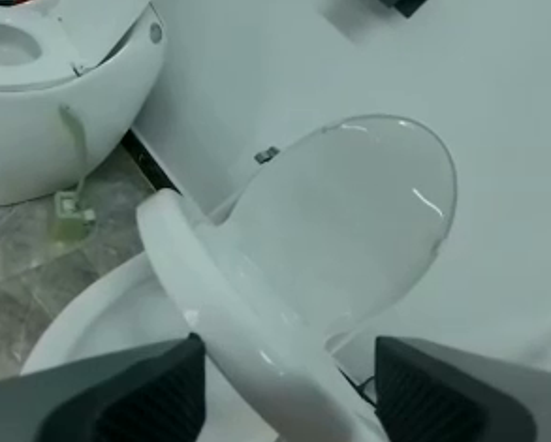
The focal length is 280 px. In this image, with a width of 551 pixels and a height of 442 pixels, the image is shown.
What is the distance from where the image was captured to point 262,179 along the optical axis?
522 millimetres

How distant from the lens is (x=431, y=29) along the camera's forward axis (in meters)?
0.556

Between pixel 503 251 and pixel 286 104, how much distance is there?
73.8 centimetres

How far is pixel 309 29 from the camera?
680mm

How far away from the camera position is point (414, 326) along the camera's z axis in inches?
32.19

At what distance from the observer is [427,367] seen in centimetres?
6.3

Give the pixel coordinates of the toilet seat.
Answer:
[252, 330]

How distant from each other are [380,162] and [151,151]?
90.2 cm

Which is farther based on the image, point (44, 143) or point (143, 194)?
point (143, 194)

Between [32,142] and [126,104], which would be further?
[126,104]

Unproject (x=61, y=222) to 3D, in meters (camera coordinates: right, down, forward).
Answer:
(-0.573, 0.011, 0.666)

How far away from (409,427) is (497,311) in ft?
2.969

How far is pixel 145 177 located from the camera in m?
1.092

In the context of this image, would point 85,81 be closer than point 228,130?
Yes

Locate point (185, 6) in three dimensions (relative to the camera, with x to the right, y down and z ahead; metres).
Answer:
(-0.319, -0.728, 0.805)

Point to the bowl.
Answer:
(96, 330)

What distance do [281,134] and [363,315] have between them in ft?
1.812

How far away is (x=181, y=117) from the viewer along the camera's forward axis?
946 mm

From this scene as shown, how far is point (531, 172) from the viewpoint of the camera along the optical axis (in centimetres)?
55.6
